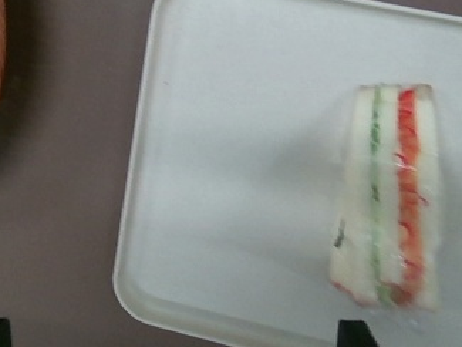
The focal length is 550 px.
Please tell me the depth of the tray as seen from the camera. 39.9 cm
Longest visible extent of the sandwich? 14.5 cm
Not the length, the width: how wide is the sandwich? 6.1 cm
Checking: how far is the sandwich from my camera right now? 34.1 cm
